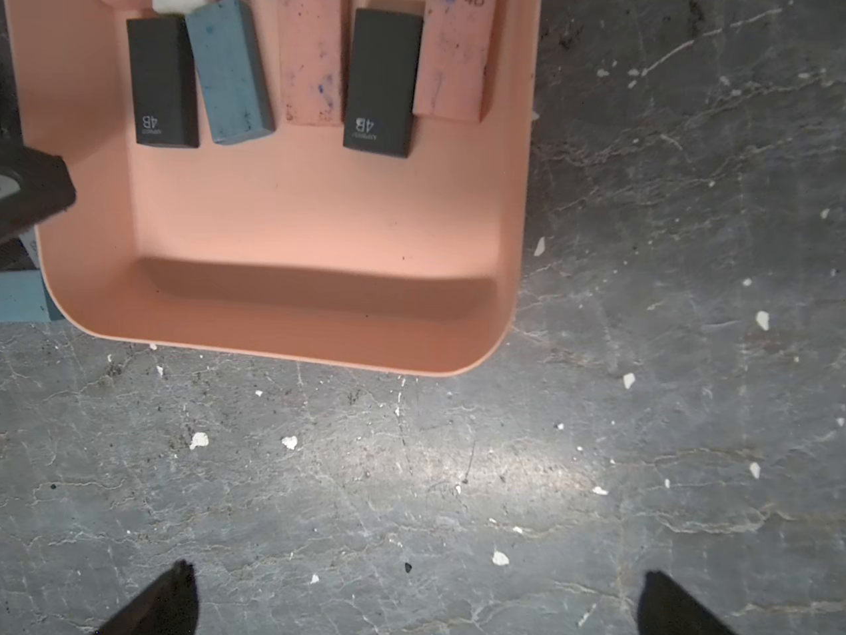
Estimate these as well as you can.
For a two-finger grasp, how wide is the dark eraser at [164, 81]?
about 27 mm

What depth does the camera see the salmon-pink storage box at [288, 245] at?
about 200 mm

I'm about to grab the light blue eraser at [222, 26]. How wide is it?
about 27 mm

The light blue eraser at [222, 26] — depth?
about 174 mm

